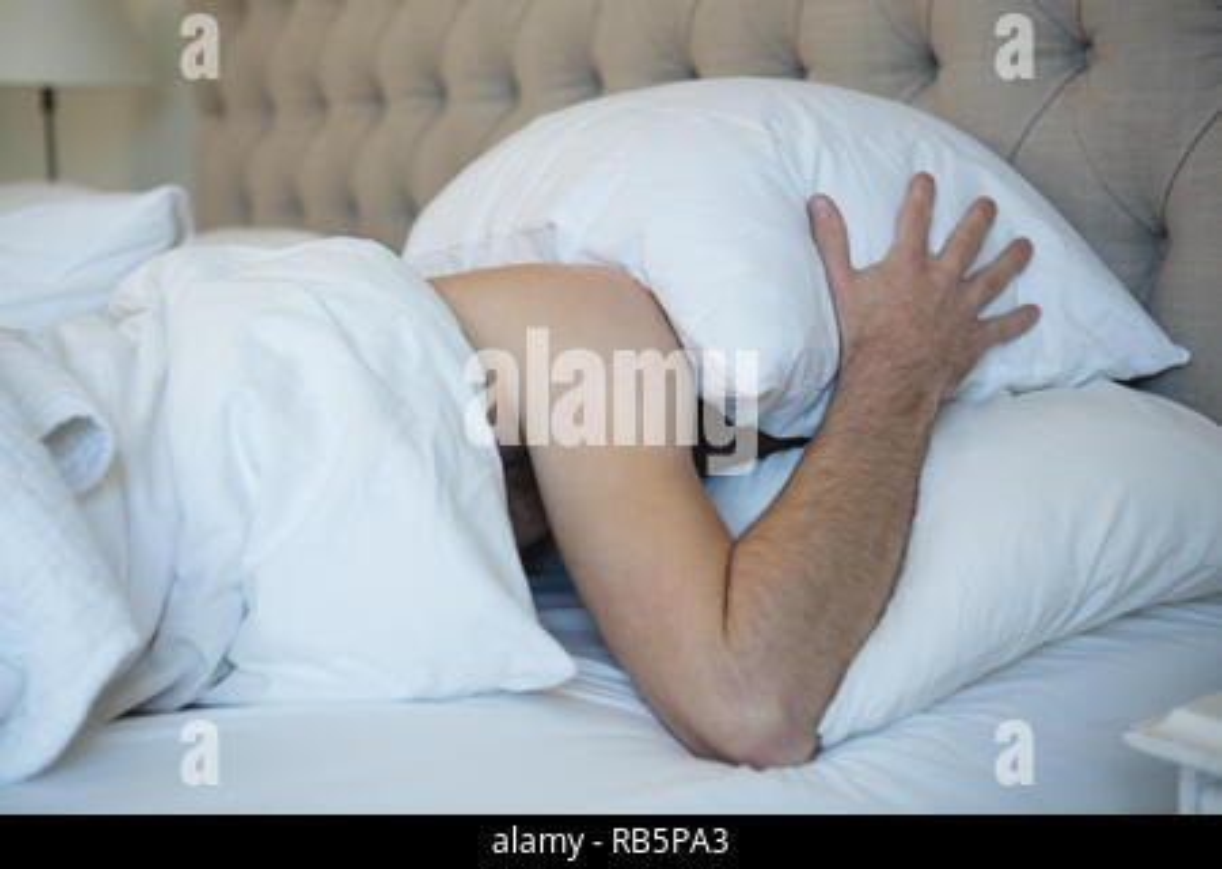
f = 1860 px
The range from the camera to the white pillow at (753, 232) is 4.7 feet.
The distance from the camera to the point at (1079, 449) is 4.6 feet.
Along the camera's viewing axis, the point at (275, 348) is 4.3 feet out.
The distance between the camera and the point at (281, 286) comes out to 4.4 feet.
From where the picture was taken, the point at (908, 245) is about 4.9 feet away.
Taking depth into account, the point at (281, 286) and the white pillow at (753, 232) are 1.2 feet apart.
